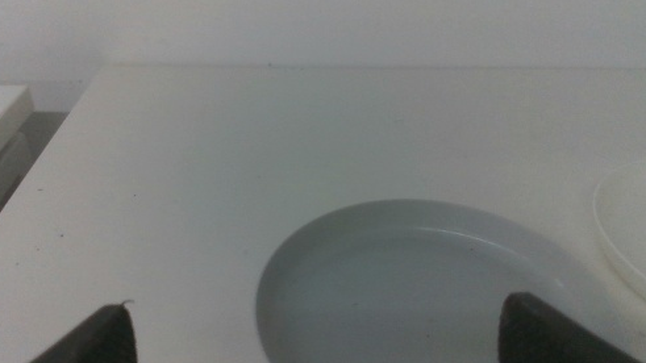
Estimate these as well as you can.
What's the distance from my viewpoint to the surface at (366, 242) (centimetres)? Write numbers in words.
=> thirty-seven centimetres
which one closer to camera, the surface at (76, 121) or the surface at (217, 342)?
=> the surface at (217, 342)
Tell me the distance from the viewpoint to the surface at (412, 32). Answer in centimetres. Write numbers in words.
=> sixty centimetres
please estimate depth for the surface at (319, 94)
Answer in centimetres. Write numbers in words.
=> fifty-five centimetres
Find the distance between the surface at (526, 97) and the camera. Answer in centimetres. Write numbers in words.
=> fifty-five centimetres
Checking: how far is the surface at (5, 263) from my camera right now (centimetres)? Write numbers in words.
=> thirty-five centimetres
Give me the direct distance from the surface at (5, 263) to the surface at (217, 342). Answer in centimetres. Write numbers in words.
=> fifteen centimetres
